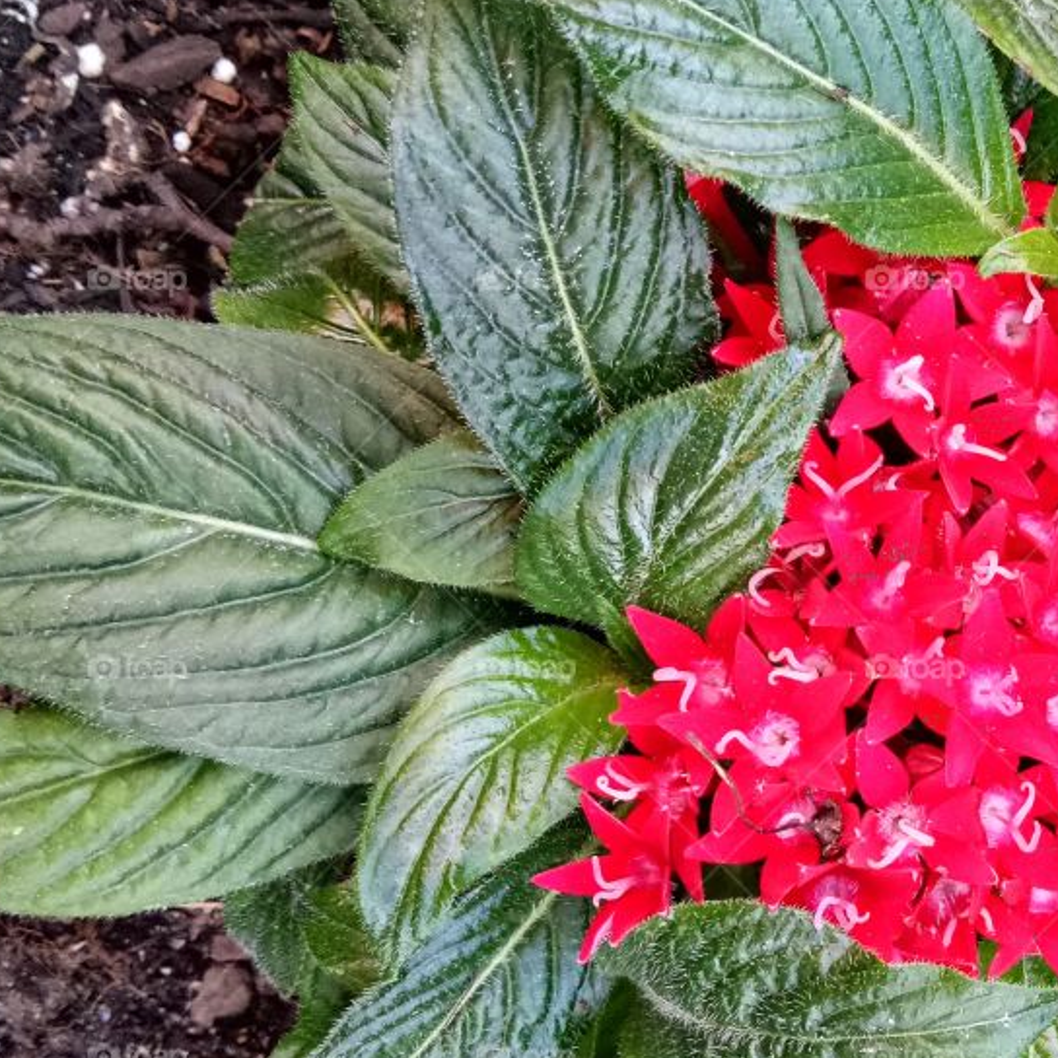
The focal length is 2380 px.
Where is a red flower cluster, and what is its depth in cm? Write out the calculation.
Position in the image: (911, 644)
Edges: (821, 920), (1037, 286)
Size in pixels = sqrt((1037 - 821)^2 + (920 - 286)^2) = 670 px
Real size ≈ 7.5 cm
Depth = focal length * real size / size in pixels = 2380 * 7.5 / 670 = 26.6 cm
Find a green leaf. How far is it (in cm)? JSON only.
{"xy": [755, 45], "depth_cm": 26.2}
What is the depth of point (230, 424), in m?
0.281
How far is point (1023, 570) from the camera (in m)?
0.267
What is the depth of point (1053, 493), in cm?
27.6
